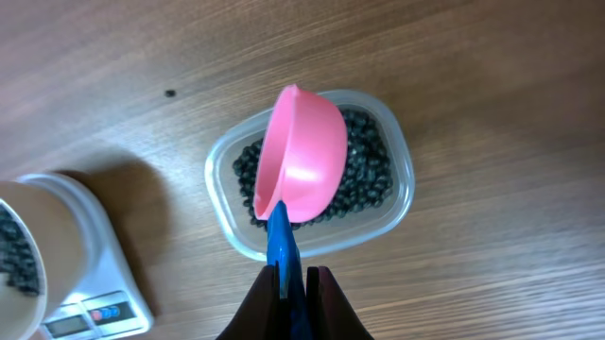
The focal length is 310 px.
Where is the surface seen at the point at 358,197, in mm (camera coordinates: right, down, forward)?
(51, 24, 264)

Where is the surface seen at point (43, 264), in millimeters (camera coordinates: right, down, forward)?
(-224, 84, 266)

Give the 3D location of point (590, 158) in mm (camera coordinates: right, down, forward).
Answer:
(252, -10, 263)

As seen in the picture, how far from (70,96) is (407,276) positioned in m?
0.424

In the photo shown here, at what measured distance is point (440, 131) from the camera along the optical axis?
0.928 feet

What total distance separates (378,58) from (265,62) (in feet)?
0.358

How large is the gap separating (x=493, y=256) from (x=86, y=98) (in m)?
0.464

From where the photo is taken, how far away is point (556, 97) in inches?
10.28

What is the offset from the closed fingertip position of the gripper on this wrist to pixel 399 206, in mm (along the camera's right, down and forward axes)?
(75, -7, 134)

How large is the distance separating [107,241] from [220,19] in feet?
0.902

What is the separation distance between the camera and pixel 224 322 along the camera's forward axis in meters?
0.359

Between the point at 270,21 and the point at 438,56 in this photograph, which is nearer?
the point at 438,56

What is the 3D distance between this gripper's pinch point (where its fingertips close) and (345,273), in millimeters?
243

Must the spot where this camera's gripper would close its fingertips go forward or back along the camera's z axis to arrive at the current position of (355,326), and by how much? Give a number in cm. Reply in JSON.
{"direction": "back", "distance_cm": 3.5}

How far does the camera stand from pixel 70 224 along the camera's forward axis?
314 millimetres

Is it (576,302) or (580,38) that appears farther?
(576,302)

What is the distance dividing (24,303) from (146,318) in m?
0.130

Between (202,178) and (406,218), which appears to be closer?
(406,218)

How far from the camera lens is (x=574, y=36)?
252 millimetres

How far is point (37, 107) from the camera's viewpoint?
36.3cm

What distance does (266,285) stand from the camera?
0.077m

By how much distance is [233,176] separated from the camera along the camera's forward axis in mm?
282

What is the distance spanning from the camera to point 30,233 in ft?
0.861

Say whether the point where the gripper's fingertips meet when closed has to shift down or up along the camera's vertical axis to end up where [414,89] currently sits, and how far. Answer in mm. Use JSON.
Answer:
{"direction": "up", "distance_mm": 109}

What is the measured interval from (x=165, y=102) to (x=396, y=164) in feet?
0.817
